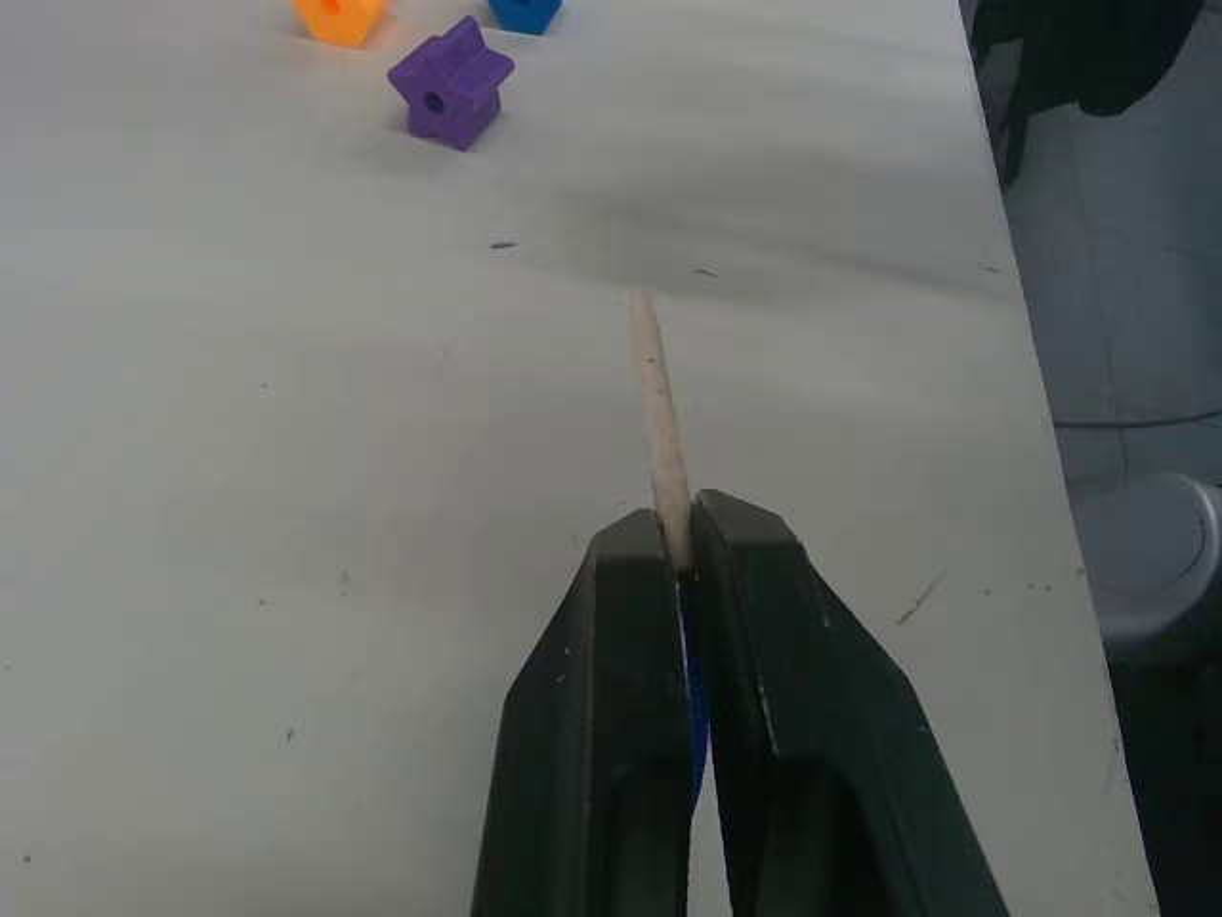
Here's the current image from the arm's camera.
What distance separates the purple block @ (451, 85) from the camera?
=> 9.5 in.
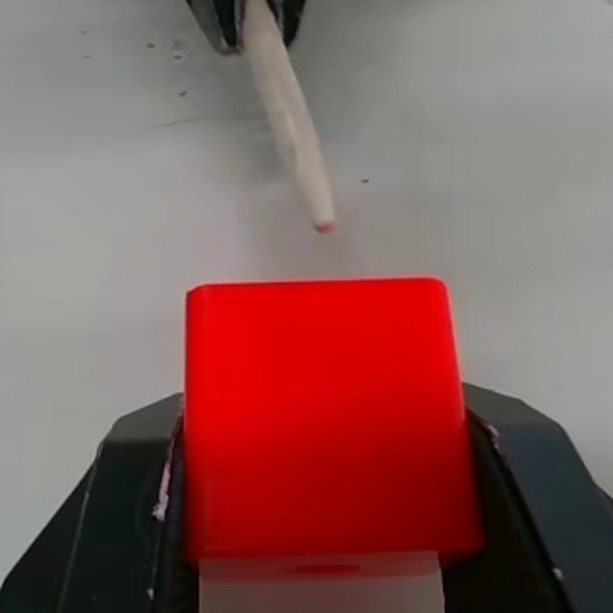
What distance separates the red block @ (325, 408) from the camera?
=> 3.0 in.
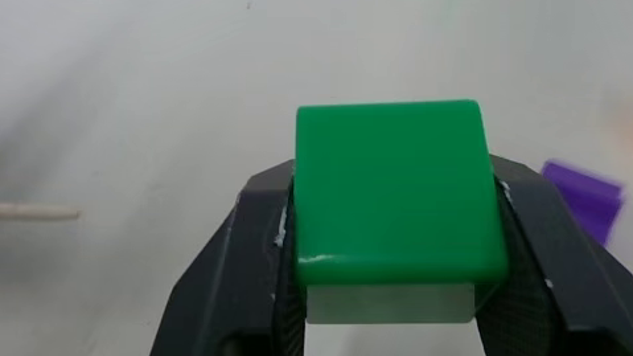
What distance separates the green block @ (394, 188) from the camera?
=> 2.9 in.
